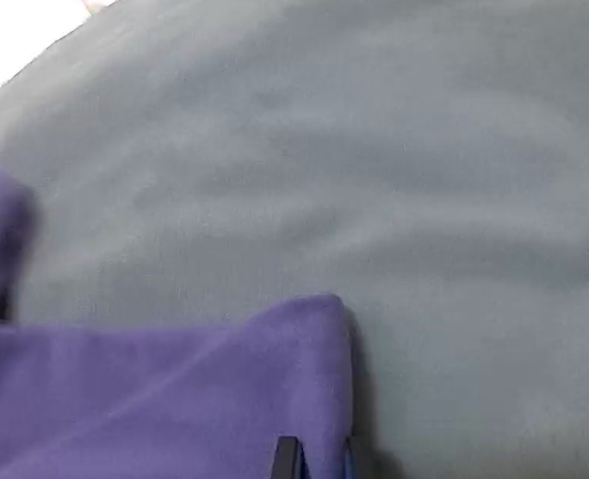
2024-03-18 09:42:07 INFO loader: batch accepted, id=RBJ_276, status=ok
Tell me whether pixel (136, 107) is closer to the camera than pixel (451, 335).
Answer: no
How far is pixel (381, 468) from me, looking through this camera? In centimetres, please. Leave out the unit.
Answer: 12.2
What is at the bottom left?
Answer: A piece of purple fabric
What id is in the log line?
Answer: RBJ_276
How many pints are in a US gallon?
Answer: There are 8 US pints in a US gallon.
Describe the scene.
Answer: A piece of purple fabric lies at the lower left on a large, slightly wrinkled grey cloth surface. The dark tips of a gripper show at the bottom edge, close to the edge of the purple fabric. Another blurry purple shape is at the left edge, and the top-left corner is bright white.
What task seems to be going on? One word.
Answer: Folding
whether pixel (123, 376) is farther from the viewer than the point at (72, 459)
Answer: yes
